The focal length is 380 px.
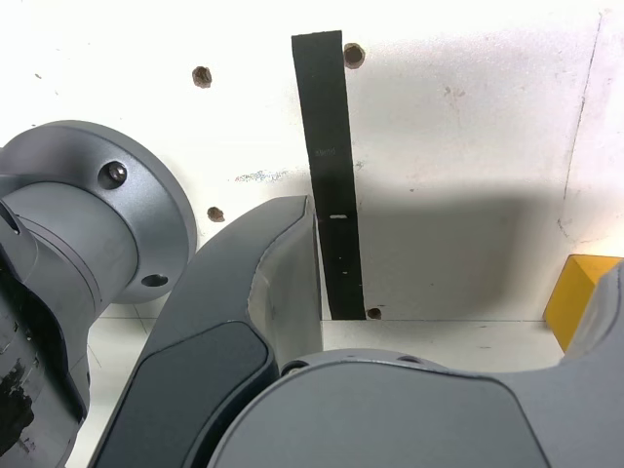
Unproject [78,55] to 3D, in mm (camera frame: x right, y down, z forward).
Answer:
(-100, -78, 164)

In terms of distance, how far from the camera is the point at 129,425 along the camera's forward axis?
60 mm

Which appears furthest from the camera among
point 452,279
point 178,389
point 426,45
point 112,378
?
point 112,378

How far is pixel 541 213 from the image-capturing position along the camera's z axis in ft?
0.567

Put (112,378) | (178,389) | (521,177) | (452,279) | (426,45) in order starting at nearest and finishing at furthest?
(178,389), (426,45), (521,177), (452,279), (112,378)

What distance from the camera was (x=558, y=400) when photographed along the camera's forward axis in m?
0.054

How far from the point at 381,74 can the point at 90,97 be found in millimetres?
131

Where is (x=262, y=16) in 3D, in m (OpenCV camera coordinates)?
(-0.018, -0.085, 0.146)

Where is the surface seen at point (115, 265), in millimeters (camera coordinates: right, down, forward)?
(-89, 14, 173)

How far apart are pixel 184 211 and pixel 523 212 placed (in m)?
0.162

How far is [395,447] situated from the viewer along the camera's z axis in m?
0.050

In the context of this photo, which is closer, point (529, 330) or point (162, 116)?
point (162, 116)

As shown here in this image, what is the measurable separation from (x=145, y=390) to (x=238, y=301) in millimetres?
24

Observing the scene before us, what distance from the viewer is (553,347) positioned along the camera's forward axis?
0.213 metres

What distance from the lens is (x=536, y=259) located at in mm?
186

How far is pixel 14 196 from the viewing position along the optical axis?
0.535ft

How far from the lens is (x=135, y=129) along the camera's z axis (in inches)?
7.00

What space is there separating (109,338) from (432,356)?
0.214 metres

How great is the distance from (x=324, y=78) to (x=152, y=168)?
0.089 m

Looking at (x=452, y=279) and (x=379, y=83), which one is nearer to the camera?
(x=379, y=83)

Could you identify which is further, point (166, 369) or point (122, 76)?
point (122, 76)

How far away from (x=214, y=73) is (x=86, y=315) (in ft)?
0.373

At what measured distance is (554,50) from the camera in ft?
0.458
